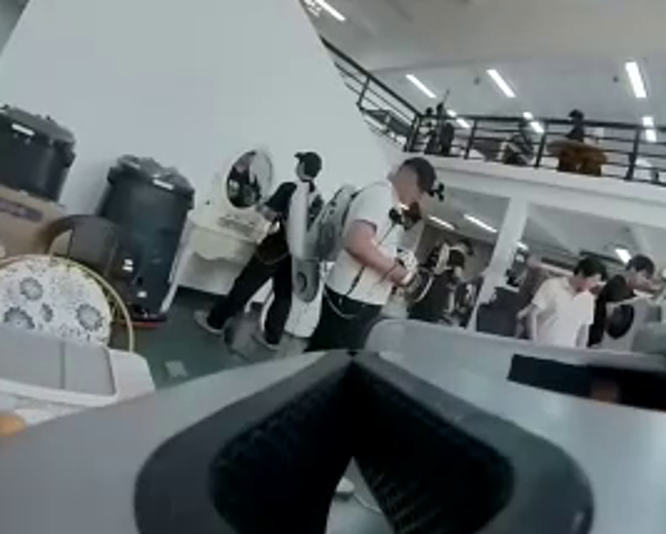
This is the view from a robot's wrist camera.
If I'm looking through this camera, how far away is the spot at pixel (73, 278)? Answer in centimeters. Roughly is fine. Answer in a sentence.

From where the picture was taken, the spot at pixel (73, 278) is about 109 centimeters away.

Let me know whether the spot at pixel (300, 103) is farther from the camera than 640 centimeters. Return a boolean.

false

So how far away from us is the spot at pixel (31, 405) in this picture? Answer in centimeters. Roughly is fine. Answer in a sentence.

The spot at pixel (31, 405) has a depth from the camera of 60 centimeters.

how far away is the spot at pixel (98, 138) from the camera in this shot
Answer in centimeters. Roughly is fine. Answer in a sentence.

The spot at pixel (98, 138) appears at a camera distance of 243 centimeters.

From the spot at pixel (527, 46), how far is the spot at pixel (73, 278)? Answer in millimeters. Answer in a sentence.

The real-world distance between the spot at pixel (527, 46) and the spot at pixel (73, 278) is approximately 6470 millimeters.

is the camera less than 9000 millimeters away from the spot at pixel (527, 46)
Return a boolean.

true

